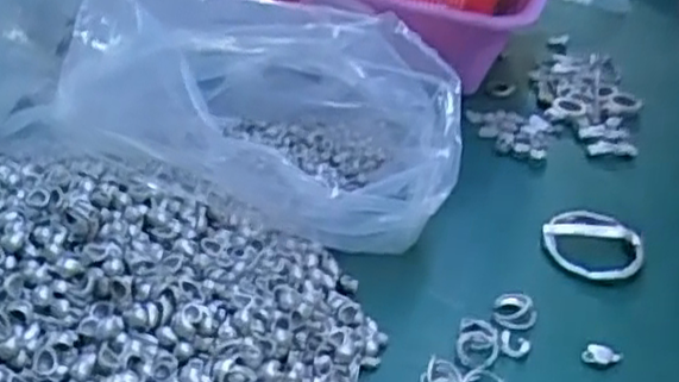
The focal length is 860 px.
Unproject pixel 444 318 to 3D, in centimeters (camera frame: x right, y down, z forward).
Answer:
(5.8, 7.1, 48.3)

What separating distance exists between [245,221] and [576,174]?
0.24m

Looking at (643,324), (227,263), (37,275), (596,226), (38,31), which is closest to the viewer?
(37,275)

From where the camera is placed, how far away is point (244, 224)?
481mm

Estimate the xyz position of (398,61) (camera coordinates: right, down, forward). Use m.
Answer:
(0.035, -0.078, 0.528)

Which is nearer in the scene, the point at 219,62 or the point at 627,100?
the point at 219,62

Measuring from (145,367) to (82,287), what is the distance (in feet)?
0.17

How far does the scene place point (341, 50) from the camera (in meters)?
0.54

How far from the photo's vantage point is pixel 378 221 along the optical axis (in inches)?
19.16

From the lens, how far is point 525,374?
0.45 m

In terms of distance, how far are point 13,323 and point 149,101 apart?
6.44 inches

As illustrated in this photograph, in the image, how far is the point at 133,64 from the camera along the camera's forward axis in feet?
1.53

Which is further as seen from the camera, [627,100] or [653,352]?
[627,100]

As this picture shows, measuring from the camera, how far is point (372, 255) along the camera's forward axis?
51.1 cm

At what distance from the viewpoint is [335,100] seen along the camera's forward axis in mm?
589

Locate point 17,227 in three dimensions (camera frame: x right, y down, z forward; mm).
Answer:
(-157, 18, 404)

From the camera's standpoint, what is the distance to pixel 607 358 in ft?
1.53

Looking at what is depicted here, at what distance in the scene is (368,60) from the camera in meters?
0.54

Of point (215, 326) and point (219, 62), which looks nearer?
point (215, 326)

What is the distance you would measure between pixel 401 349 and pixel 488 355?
0.149 feet

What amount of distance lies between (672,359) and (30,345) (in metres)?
0.33

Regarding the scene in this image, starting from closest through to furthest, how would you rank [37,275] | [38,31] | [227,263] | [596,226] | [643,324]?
[37,275] → [227,263] → [643,324] → [596,226] → [38,31]

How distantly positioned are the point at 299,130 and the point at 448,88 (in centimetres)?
12.8
